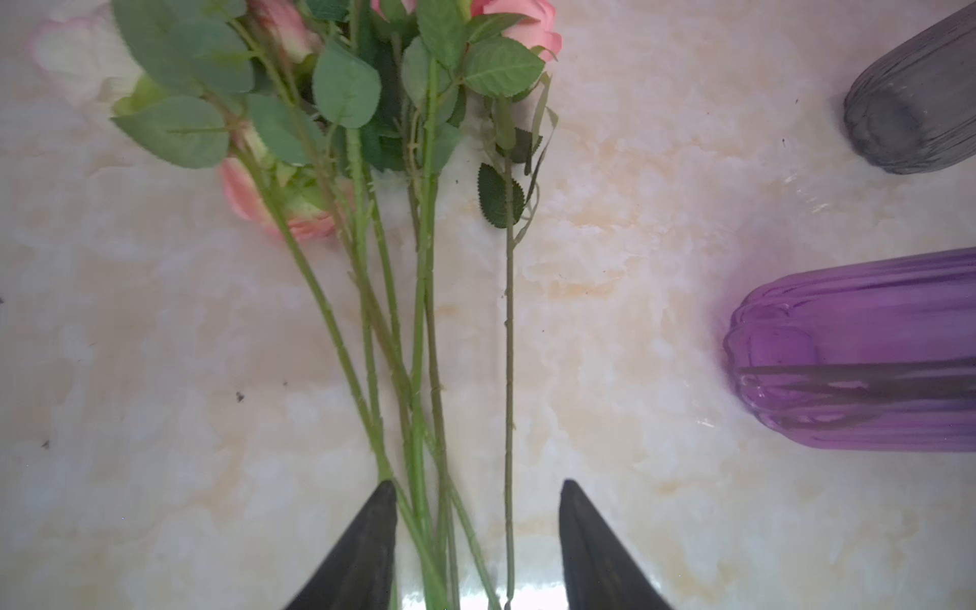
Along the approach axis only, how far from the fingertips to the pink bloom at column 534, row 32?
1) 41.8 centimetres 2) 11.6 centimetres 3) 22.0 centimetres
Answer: 3
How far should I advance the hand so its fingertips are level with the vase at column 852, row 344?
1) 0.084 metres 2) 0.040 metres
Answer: 1
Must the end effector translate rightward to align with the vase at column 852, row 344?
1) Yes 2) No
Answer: 1
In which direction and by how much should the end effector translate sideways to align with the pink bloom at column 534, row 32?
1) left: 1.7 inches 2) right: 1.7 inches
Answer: 2
